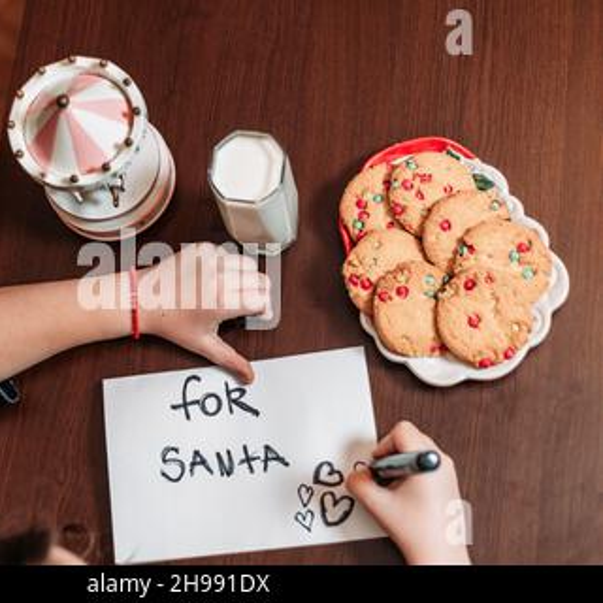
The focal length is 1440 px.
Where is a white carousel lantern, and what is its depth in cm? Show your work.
Pixel: (93, 147)
Opposite edges: (42, 68), (144, 228)
Span in the image = sqrt((144 - 42)^2 + (228 - 68)^2) = 190 px
Real span ≈ 13.5 cm
Depth = focal length * real span / span in the image = 1440 * 13.5 / 190 = 102.3 cm
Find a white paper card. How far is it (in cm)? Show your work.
Pixel: (238, 456)
Opposite edges: (110, 485), (374, 428)
Span in the image = sqrt((374 - 110)^2 + (485 - 428)^2) = 270 px
Real span ≈ 19.8 cm
Depth = focal length * real span / span in the image = 1440 * 19.8 / 270 = 105.6 cm
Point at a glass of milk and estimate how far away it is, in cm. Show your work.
Pixel: (255, 191)
Opposite edges: (236, 132), (276, 253)
Span in the image = sqrt((276 - 236)^2 + (253 - 132)^2) = 127 px
Real span ≈ 8.9 cm
Depth = focal length * real span / span in the image = 1440 * 8.9 / 127 = 100.9 cm
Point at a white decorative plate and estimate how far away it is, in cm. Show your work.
Pixel: (541, 309)
Opposite edges: (443, 387), (537, 223)
Span in the image = sqrt((537 - 443)^2 + (387 - 223)^2) = 189 px
Real span ≈ 13.3 cm
Depth = focal length * real span / span in the image = 1440 * 13.3 / 189 = 101.3 cm
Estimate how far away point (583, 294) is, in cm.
101.8
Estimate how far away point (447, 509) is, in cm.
99.8
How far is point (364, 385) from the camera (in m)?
1.042
